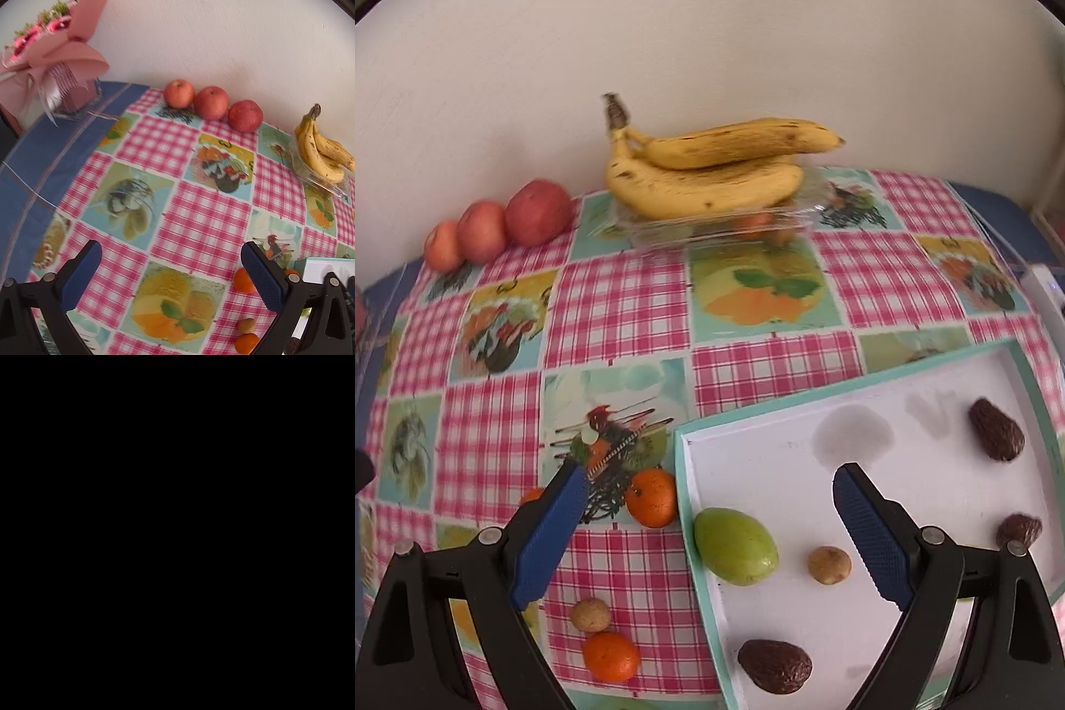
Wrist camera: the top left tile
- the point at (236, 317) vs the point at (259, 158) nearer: point at (236, 317)
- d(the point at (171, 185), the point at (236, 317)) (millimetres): 225
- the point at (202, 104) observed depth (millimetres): 318
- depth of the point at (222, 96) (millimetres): 305
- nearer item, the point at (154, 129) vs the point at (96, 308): point at (96, 308)
